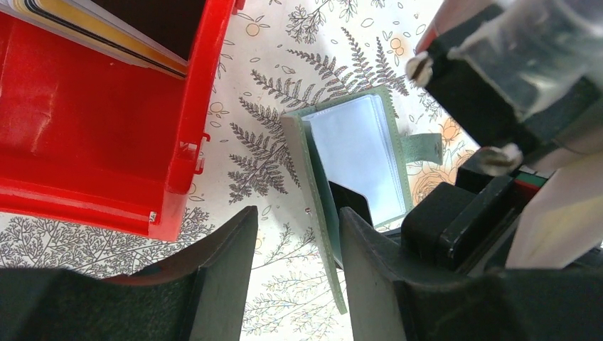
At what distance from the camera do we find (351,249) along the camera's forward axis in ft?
0.371

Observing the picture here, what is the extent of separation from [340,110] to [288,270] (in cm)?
12.4

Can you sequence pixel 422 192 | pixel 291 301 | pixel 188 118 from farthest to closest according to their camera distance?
1. pixel 422 192
2. pixel 291 301
3. pixel 188 118

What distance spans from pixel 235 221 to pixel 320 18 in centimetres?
15.9

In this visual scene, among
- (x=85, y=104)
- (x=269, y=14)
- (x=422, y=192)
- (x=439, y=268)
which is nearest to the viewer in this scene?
(x=439, y=268)

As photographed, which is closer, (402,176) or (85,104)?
(85,104)

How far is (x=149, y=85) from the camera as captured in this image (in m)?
0.184

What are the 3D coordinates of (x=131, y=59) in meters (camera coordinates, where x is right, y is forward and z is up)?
(-0.092, 0.163, 0.062)

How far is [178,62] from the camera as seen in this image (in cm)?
17.0

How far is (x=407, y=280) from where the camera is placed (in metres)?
0.062

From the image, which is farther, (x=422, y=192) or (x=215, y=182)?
(x=422, y=192)

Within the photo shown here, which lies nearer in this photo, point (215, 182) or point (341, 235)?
point (341, 235)

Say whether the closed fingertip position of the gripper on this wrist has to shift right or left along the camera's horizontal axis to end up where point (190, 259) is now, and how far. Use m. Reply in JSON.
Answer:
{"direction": "left", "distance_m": 0.029}

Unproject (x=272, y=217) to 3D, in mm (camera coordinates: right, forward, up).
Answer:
(-22, 219, -31)

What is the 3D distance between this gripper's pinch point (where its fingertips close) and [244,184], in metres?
0.073

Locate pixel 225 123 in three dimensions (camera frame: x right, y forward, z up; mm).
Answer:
(-51, 201, 33)

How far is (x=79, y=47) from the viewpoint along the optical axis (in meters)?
0.173

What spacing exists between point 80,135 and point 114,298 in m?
0.177

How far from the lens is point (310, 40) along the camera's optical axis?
210mm

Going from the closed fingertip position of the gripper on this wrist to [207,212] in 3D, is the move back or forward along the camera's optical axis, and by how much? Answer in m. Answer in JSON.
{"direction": "forward", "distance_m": 0.057}

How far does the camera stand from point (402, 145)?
238 millimetres

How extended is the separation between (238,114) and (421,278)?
16.5 centimetres

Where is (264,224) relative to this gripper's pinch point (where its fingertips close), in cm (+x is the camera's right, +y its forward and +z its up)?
(-2.5, 6.9, -1.8)

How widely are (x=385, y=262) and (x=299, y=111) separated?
14.9 centimetres

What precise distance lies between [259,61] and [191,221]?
116 millimetres

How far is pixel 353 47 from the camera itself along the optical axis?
21.9cm

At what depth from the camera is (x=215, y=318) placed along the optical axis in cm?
7.9
